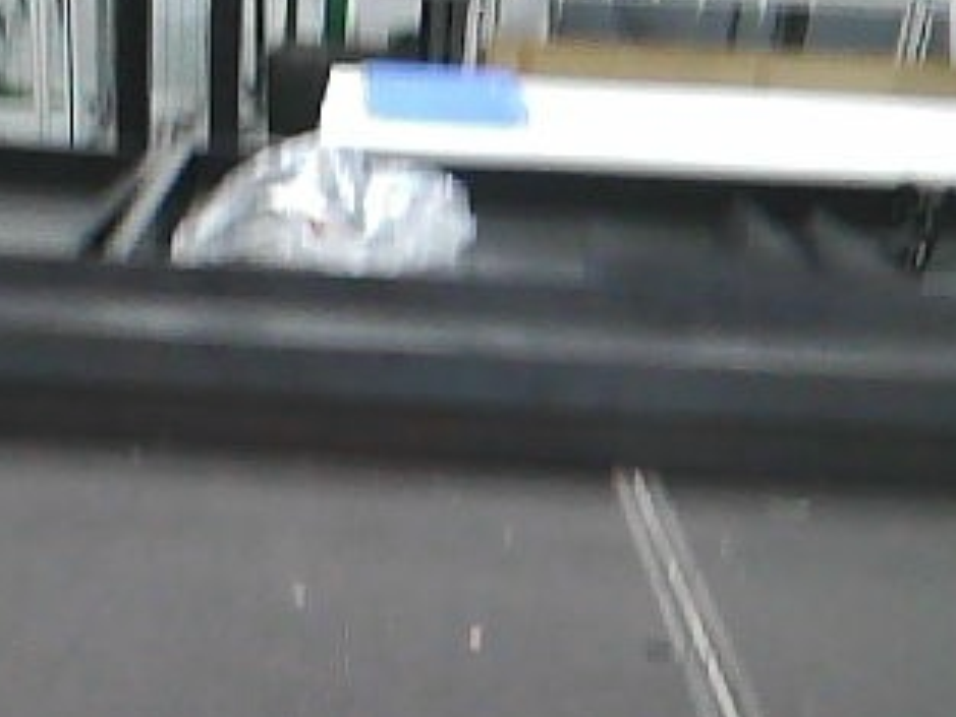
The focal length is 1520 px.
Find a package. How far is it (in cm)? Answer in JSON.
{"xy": [313, 208], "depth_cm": 157.5}
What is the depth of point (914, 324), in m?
1.151
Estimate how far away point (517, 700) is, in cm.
68.4
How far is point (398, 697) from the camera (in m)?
0.682
